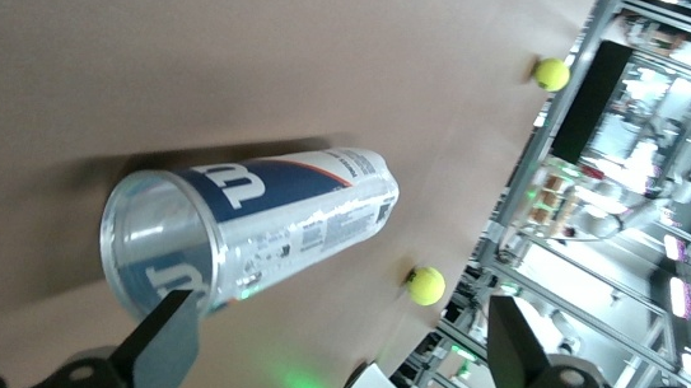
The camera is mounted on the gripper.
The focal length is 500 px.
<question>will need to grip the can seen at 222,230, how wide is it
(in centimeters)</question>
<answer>6.9</answer>
